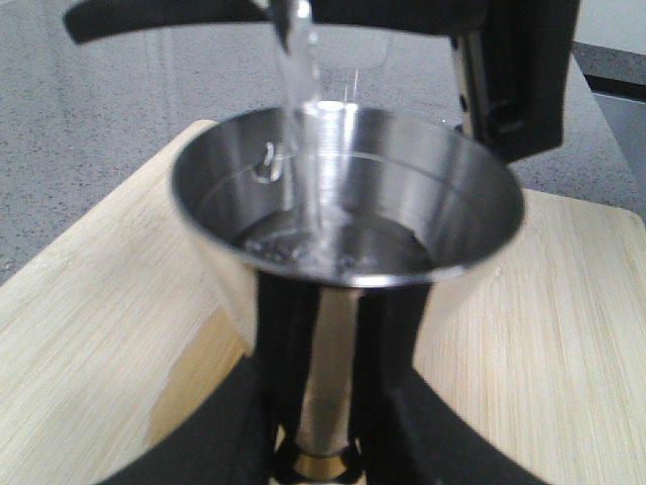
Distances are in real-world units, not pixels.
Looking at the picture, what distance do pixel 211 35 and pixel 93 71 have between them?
14.8 cm

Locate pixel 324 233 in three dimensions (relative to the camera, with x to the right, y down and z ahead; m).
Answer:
(0.000, 0.002, 0.093)

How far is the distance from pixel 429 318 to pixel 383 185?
35mm

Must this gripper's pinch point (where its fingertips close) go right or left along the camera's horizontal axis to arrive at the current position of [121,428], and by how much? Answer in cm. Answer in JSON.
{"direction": "left", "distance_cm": 6.2}

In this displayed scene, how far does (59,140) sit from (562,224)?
312 millimetres

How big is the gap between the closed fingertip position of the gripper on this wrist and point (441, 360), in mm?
90

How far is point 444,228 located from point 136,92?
369 mm

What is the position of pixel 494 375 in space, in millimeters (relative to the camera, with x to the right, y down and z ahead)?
(64, 57, 188)

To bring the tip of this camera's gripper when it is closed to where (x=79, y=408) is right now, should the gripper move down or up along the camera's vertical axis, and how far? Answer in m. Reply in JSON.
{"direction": "down", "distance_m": 0.026}

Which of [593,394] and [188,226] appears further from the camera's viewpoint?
[593,394]

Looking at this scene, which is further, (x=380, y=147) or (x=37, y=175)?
(x=37, y=175)

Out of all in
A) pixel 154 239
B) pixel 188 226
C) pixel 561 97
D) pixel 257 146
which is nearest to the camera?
pixel 188 226

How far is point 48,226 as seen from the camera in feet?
0.84

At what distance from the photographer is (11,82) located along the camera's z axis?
388 mm

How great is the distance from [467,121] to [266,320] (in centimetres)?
8.0

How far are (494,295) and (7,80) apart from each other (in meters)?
0.39

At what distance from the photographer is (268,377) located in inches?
3.01

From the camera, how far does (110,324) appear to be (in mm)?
188

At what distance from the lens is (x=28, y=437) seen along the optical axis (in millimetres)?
151

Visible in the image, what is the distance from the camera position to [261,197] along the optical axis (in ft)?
0.29

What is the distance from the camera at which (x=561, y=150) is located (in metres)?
0.39

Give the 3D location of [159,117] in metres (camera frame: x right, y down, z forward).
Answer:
(-0.120, -0.077, 0.368)

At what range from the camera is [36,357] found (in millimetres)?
173

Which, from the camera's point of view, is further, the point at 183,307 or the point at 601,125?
the point at 601,125

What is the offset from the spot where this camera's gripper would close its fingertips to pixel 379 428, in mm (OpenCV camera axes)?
(10, 4, -26)

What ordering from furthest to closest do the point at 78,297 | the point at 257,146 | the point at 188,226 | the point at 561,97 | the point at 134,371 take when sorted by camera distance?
the point at 78,297, the point at 134,371, the point at 561,97, the point at 257,146, the point at 188,226

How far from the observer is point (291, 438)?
0.09 m
